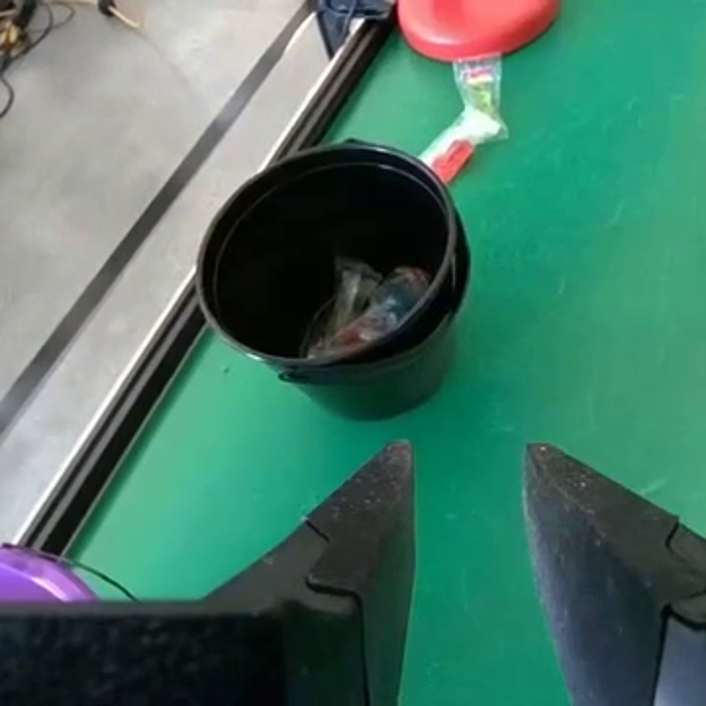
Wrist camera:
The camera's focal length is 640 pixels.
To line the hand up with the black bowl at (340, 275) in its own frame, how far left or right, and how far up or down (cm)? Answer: The gripper should go 6.2 centimeters to the left and 4.0 centimeters down.
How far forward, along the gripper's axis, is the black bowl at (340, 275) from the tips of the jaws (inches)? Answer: Around 13.3 inches forward.
